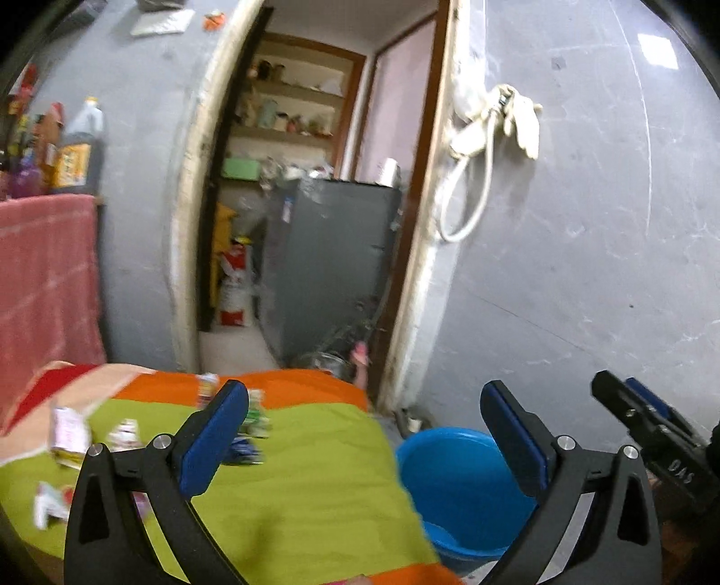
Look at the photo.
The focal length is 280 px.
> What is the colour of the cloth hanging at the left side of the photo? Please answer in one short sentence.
The hanging cloth is pinkish red.
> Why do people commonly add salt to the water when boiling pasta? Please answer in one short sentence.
Salt is added to give the pasta more flavour.
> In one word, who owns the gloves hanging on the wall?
Unknown.
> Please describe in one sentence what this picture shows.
The picture shows a gripper's jaws in front of a multicoloured cloth-covered surface with small packets on it, beside a large round tub, with an open doorway leading to a room with shelves.
> Which one is more distant from the lens: the bucket at (454, 490) or the cover at (315, 486)? Reply in plain English.
It's the bucket.
